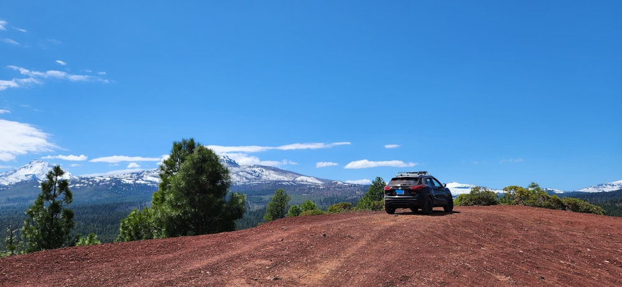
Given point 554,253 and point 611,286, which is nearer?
point 611,286

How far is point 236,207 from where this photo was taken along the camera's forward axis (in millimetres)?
31312

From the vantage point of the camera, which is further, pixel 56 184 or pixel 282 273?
pixel 56 184

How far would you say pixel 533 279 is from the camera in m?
8.15

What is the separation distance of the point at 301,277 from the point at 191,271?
8.56ft

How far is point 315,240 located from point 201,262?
141 inches

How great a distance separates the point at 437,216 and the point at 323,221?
530cm

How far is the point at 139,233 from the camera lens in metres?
36.8

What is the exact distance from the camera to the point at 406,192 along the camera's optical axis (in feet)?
57.6

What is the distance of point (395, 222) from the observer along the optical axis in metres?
14.6

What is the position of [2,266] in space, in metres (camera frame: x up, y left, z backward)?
(-3.14, 7.83, -8.94)

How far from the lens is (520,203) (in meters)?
28.4

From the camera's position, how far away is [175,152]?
122 feet

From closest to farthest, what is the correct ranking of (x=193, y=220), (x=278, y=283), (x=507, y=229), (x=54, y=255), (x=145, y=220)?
(x=278, y=283) → (x=54, y=255) → (x=507, y=229) → (x=193, y=220) → (x=145, y=220)

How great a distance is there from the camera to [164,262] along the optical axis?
9102 millimetres

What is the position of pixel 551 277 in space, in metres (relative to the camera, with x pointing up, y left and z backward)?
(-3.18, -5.68, -8.31)

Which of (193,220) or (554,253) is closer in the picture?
(554,253)

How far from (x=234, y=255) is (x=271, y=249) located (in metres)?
1.08

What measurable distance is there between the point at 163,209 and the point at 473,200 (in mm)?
25265

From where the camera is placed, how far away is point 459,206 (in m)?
24.8

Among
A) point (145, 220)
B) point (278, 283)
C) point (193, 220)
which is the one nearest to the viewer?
point (278, 283)

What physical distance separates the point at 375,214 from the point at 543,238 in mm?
8218

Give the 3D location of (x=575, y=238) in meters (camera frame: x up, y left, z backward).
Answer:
(-3.37, -9.38, -12.49)
